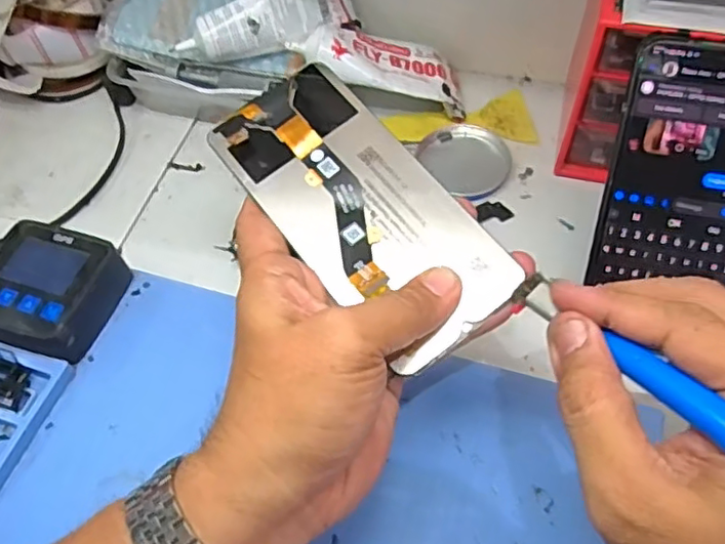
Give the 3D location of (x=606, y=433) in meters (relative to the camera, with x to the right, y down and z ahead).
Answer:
(0.079, 0.052, 0.204)

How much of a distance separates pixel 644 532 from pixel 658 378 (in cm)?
4.9

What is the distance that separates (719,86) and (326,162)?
207 mm

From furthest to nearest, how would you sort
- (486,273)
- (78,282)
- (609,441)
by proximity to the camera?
1. (78,282)
2. (486,273)
3. (609,441)

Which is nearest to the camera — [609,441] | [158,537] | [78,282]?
[609,441]

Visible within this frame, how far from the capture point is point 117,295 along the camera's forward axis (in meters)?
0.380

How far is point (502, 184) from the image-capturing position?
0.436 metres

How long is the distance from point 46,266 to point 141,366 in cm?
7.7

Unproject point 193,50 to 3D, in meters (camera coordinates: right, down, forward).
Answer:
(-0.118, -0.155, 0.454)

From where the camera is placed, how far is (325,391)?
0.218m

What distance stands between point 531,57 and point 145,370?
0.352 meters

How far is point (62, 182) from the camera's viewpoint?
0.450 m

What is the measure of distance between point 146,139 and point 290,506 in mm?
330

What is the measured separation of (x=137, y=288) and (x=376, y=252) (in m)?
0.178

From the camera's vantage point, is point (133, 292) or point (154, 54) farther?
point (154, 54)

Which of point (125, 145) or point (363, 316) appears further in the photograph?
point (125, 145)

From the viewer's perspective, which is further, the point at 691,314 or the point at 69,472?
the point at 69,472

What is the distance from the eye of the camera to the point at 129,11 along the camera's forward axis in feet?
1.554

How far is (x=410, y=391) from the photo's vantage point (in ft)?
1.125

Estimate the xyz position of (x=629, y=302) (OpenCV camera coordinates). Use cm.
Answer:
(9.2, 1.1, 22.0)

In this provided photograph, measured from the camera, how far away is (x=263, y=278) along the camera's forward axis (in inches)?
10.23

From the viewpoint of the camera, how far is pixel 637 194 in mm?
343

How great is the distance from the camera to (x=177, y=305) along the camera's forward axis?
38.8 cm
